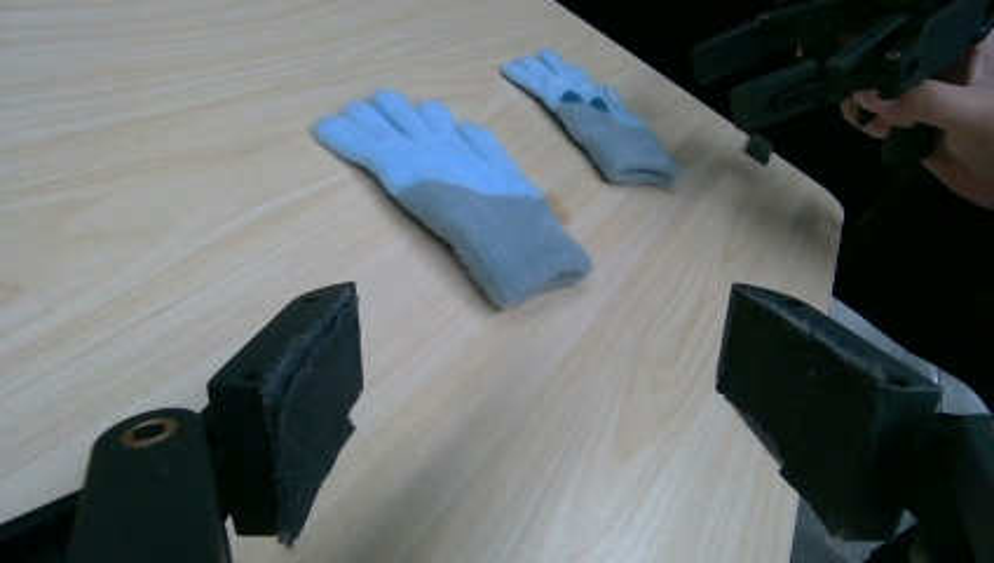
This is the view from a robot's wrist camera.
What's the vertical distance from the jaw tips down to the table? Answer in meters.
about 0.068 m
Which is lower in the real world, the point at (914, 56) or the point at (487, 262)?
the point at (487, 262)
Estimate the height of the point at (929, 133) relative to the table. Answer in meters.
about 0.087 m
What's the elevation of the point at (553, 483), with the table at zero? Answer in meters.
about 0.000 m
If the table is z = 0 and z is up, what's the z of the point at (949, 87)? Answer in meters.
about 0.111 m
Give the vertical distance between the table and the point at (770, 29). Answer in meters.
about 0.089 m
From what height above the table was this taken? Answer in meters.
about 0.149 m
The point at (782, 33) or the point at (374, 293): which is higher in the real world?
the point at (782, 33)
